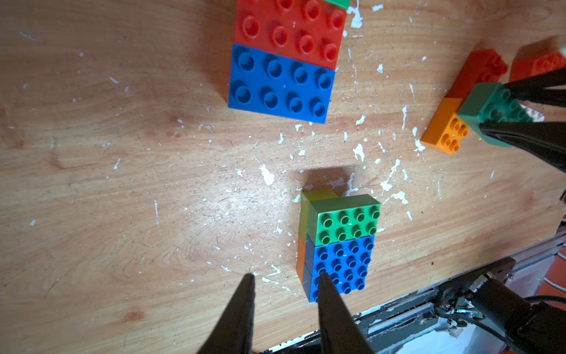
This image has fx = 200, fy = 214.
Input: How far does the TCP still need to travel forward to reach the level of the dark green lego brick located at (342,219)? Reply in plain English.
Output: Roughly 2.9 in ahead of the tips.
Input: left shift needed to align gripper with the dark green lego brick located at (342,219)?
Output: no
Input: What lateral correction lines the TCP up with the orange brick located at (447,130)? Reply in plain English.
Output: Looks like 6.6 in to the right.
